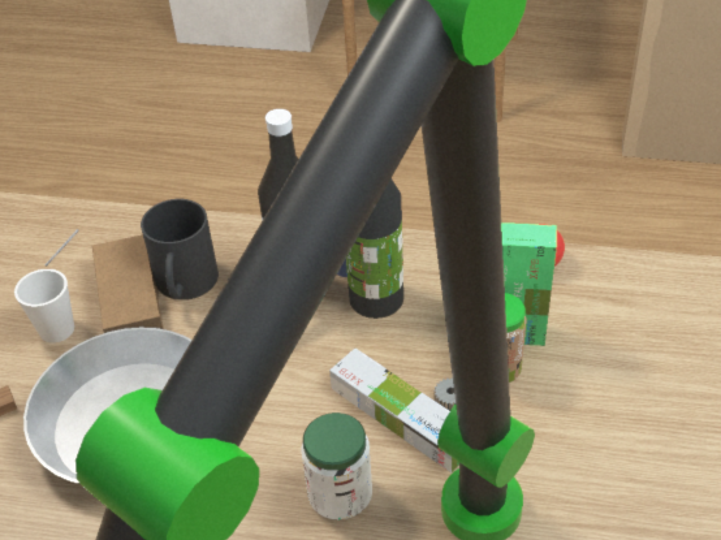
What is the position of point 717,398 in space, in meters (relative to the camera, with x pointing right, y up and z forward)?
(0.451, -0.163, 1.325)

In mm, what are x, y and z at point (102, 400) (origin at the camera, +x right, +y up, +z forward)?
(-328, -165, 1367)

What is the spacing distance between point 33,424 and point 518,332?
60.0 centimetres

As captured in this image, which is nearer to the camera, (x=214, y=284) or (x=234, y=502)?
(x=234, y=502)

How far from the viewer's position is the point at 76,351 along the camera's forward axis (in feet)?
4.519

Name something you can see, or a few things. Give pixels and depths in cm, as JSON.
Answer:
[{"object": "box", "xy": [126, 285], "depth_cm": 145.0}, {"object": "jar", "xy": [337, 466], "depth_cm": 115.4}]

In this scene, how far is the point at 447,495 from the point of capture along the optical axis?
3.961 ft

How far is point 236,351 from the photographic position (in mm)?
604

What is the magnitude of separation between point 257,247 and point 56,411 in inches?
32.21

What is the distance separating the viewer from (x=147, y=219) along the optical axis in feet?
4.784

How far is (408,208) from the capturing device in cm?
253.9

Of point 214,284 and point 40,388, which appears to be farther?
point 214,284

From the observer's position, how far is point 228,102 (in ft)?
9.404

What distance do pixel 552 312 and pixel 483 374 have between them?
0.485 meters

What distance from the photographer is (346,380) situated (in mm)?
1325

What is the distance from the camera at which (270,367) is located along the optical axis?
61.4cm

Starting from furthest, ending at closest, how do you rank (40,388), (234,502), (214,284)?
(214,284), (40,388), (234,502)

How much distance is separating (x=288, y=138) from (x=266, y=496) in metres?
0.427
